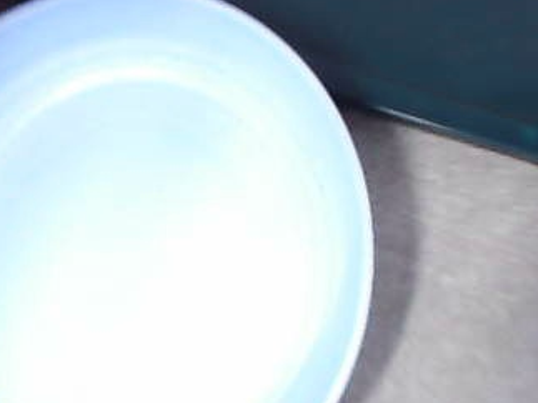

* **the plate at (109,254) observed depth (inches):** 11.3
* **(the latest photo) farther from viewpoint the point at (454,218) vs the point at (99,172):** point at (99,172)
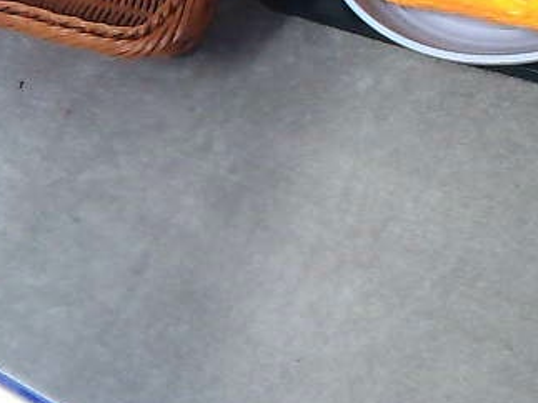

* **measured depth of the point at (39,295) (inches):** 16.0
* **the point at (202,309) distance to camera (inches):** 14.6
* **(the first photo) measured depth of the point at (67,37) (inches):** 11.4
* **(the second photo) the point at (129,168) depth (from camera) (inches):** 16.4
